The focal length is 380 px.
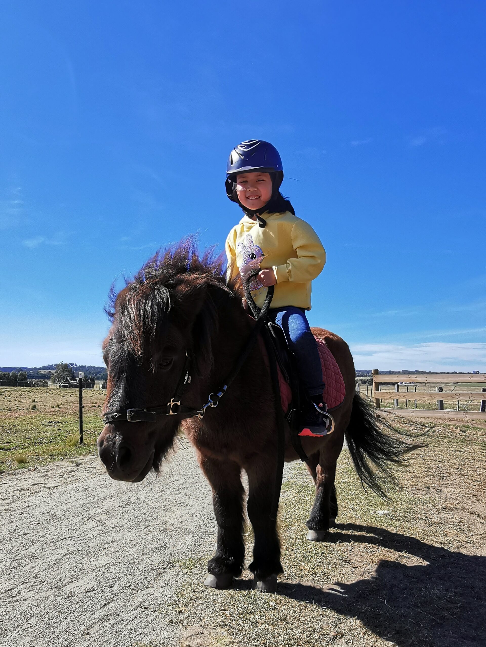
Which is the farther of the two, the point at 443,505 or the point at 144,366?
the point at 443,505

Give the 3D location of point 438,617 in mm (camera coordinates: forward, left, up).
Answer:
(2674, -1380, -2076)

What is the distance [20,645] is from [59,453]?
7.39m

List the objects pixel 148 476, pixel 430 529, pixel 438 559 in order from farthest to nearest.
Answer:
1. pixel 148 476
2. pixel 430 529
3. pixel 438 559

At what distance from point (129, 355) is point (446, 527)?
13.9 ft

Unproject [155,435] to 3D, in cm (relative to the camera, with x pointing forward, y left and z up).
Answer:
(219, 51, -65)

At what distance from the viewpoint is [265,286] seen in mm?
3082

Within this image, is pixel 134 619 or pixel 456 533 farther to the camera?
pixel 456 533

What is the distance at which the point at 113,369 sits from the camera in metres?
2.16

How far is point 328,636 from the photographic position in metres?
2.43

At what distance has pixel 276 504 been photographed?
113 inches

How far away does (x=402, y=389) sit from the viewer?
57875 millimetres

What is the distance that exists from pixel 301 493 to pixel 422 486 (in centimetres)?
189

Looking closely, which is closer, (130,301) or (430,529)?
(130,301)

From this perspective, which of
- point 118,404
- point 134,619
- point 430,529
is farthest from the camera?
point 430,529

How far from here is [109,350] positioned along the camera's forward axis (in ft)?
7.31

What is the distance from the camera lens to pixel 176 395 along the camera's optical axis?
224 centimetres

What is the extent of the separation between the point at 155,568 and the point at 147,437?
1.96 metres

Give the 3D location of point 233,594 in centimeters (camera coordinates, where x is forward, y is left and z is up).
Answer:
(289, 7, -207)

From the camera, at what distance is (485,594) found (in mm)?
2979

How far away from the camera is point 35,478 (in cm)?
678

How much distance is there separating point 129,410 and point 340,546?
10.0ft

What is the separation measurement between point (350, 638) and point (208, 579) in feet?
3.73
